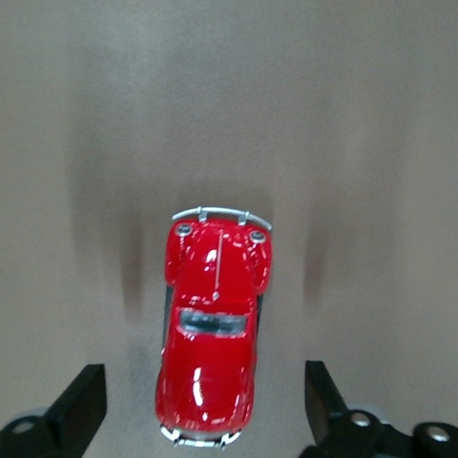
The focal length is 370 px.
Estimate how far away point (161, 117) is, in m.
0.159
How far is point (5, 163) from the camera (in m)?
0.161
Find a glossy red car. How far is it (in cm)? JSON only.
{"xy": [219, 247], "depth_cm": 14.6}
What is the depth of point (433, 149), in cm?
16.4
